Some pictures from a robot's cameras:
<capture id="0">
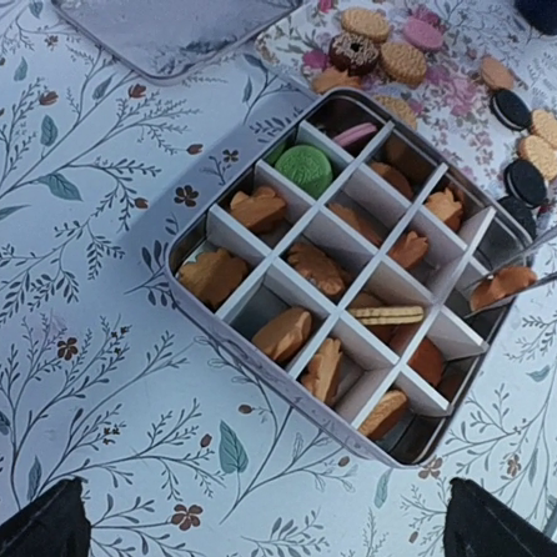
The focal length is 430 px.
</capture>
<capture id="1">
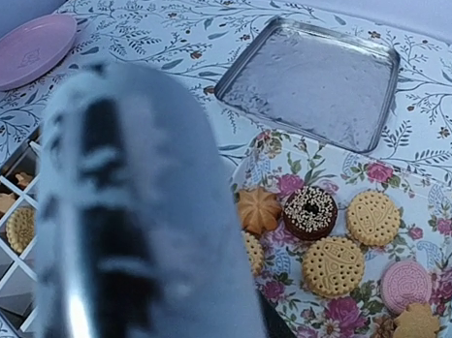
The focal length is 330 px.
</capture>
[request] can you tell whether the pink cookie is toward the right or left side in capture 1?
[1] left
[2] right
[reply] [2]
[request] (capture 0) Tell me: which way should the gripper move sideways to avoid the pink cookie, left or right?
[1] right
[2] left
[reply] [2]
